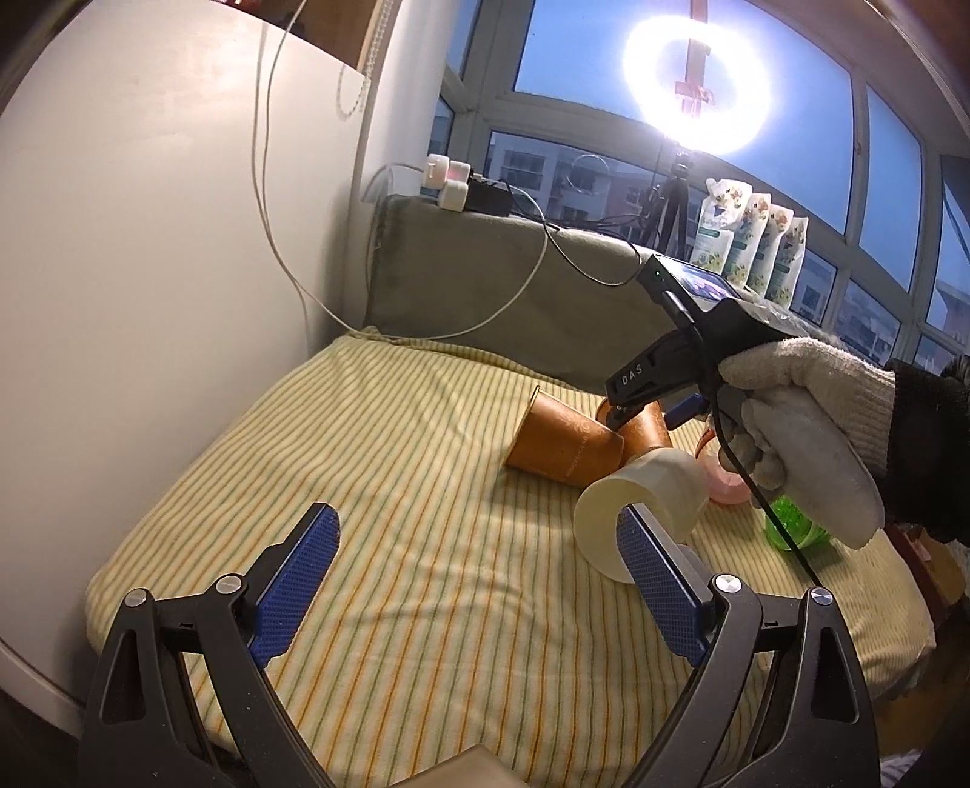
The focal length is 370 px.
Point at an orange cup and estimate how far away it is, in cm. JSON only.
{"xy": [561, 444], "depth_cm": 27.0}
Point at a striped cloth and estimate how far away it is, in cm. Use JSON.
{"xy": [459, 622], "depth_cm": 17.6}
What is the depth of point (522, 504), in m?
0.27
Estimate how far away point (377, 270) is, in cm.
49.1
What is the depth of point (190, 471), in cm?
21.9
